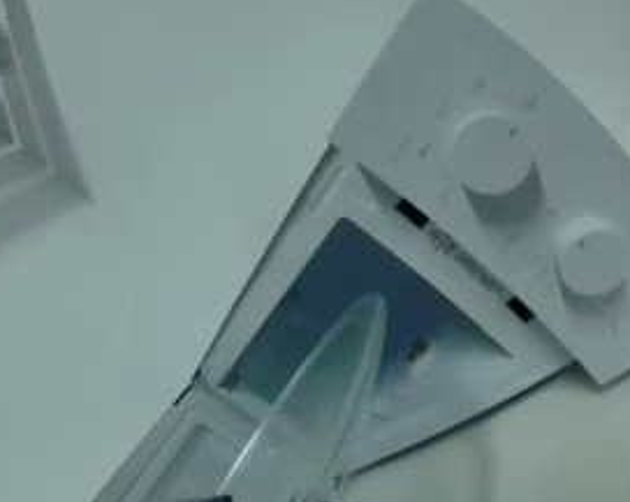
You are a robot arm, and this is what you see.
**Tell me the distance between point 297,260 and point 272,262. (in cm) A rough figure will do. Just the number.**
2

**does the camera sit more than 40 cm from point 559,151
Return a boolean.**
False

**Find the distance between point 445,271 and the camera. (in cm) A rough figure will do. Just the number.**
24

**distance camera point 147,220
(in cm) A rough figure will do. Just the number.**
77

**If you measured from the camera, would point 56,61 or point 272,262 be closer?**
point 272,262

